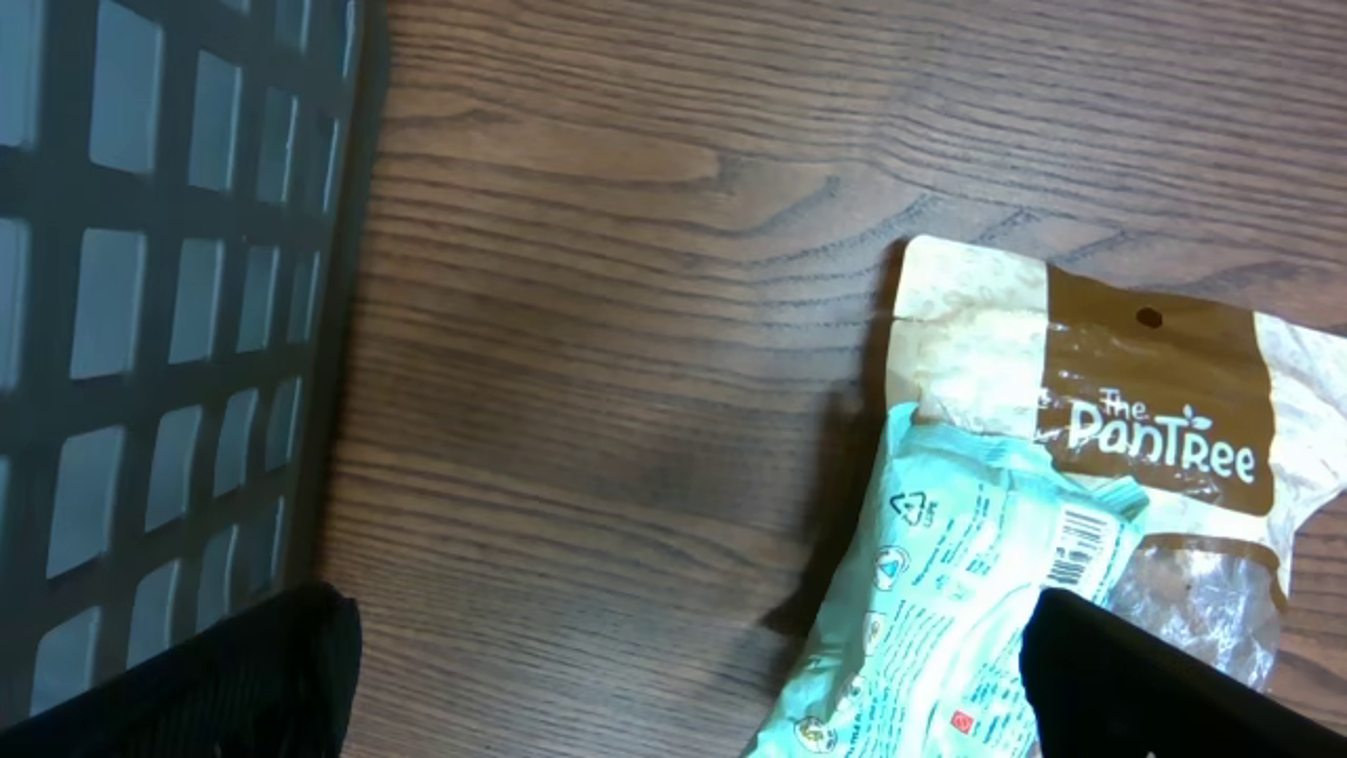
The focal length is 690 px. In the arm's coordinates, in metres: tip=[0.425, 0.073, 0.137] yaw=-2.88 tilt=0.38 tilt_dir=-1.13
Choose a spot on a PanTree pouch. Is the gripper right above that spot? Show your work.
PanTree pouch: pixel (1171, 390)
Going straight down, the gripper lands at: (701, 443)
Gap right in the image: about 0.136 m
Gap up in the image: about 0.024 m
Image right, in the arm's axes = (cos(yaw), sin(yaw)) = (cos(-2.88), sin(-2.88)) = (-0.966, -0.259)
Image up, in the arm's axes = (-sin(yaw), cos(yaw)) = (0.259, -0.966)
Move = gap right * image right + gap up * image up = 0.136 * (-0.966, -0.259) + 0.024 * (0.259, -0.966) = (-0.125, -0.058) m
New position = tip + move = (0.425, 0.073) + (-0.125, -0.058) = (0.300, 0.015) m
Length of the move = sqrt((-0.125)^2 + (-0.058)^2) = 0.138 m
Lined up (within 0.02 m)? 0.138 >= 0.02, so no
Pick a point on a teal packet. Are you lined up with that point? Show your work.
Teal packet: pixel (983, 529)
Going straight down, the gripper lands at: (701, 443)
Gap right in the image: about 0.076 m
Gap up in the image: about -0.012 m
Image right, in the arm's axes = (cos(yaw), sin(yaw)) = (cos(-2.88), sin(-2.88)) = (-0.966, -0.259)
Image up, in the arm's axes = (-sin(yaw), cos(yaw)) = (0.259, -0.966)
Move = gap right * image right + gap up * image up = 0.076 * (-0.966, -0.259) + (-0.012) * (0.259, -0.966) = (-0.077, -0.008) m
New position = tip + move = (0.425, 0.073) + (-0.077, -0.008) = (0.348, 0.065) m
Length of the move = sqrt((-0.077)^2 + (-0.008)^2) = 0.077 m
Lined up (within 0.02 m)? 0.077 >= 0.02, so no
